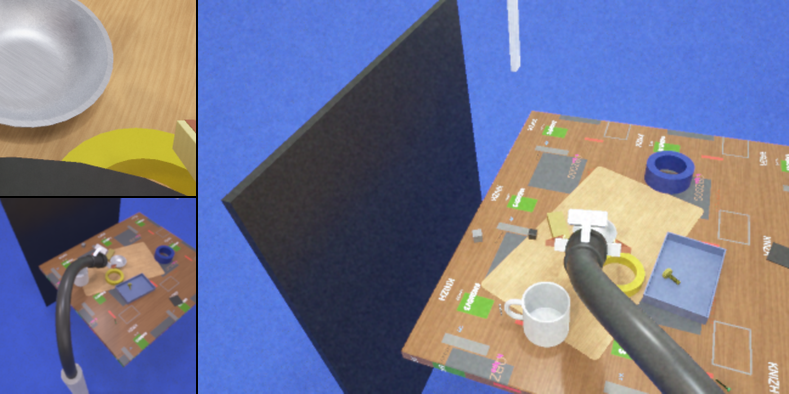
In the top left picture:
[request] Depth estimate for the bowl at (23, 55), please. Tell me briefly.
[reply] 23 cm.
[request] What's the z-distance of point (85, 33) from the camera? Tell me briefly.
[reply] It's 23 cm away.
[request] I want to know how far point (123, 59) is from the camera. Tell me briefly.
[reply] I'd estimate 25 cm.
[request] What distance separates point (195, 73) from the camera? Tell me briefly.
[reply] That's 26 cm.
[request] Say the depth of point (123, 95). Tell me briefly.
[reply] Roughly 23 cm from the viewpoint.
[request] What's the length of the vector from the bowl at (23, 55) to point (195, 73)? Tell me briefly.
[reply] About 11 cm.
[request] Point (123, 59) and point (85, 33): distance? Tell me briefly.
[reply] About 3 cm apart.
